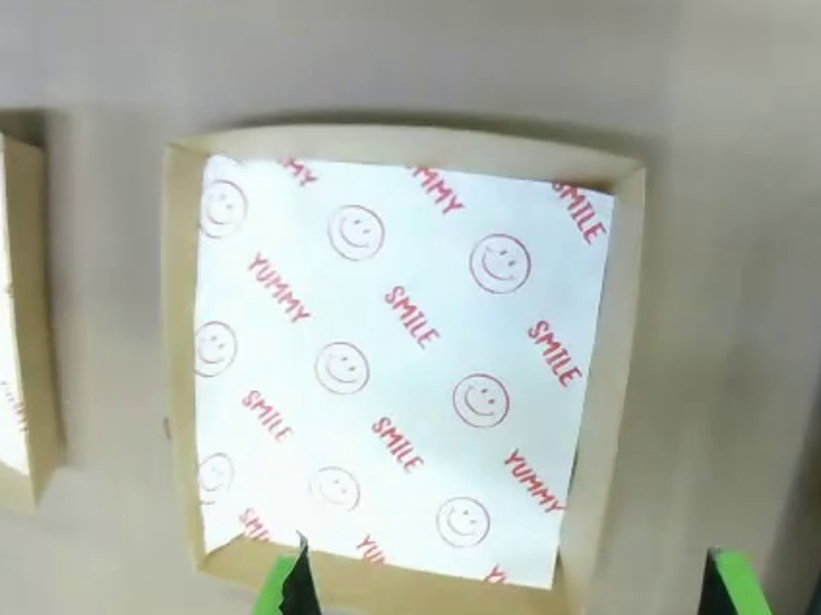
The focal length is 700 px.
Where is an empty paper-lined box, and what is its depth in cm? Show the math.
Position in the image: (397, 380)
Opposite edges: (168, 341), (623, 400)
Span in pixels = √((623 - 168)² + (400 - 341)²) = 459 px
Physical span ≈ 13.9 cm
Distance from the camera = focal length × physical span / span in pixels = 700 × 13.9 / 459 = 21.2 cm
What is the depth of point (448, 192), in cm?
19.4
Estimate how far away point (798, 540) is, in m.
0.219
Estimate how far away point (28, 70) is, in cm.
20.3
